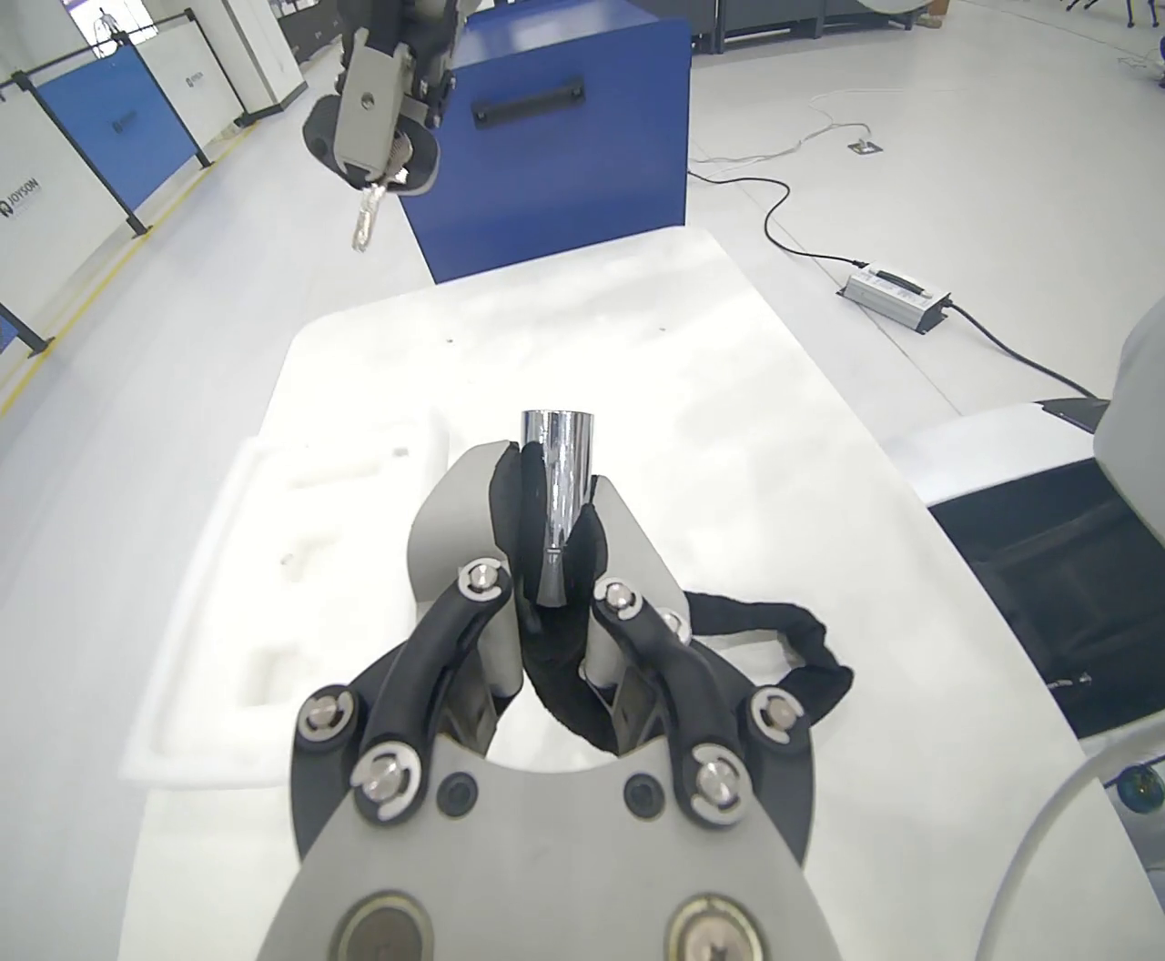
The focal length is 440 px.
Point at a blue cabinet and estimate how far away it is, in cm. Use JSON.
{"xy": [566, 136], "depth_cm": 54.8}
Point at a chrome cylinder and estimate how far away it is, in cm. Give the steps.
Position in the image: (559, 456)
Edge pixels: (557, 409), (557, 605)
Apparent size = 605 - 409 = 196 px
Real size ≈ 4.8 cm
Depth = focal length * real size / apparent size = 440 * 4.8 / 196 = 10.8 cm
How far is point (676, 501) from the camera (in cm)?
35.3
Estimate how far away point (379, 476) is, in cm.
38.6
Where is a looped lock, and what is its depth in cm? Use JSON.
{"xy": [823, 662], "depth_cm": 26.2}
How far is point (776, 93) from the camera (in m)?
2.434
